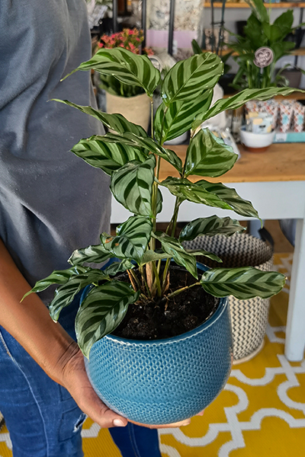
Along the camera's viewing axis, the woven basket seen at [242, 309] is one hundred eighty-five centimetres out.
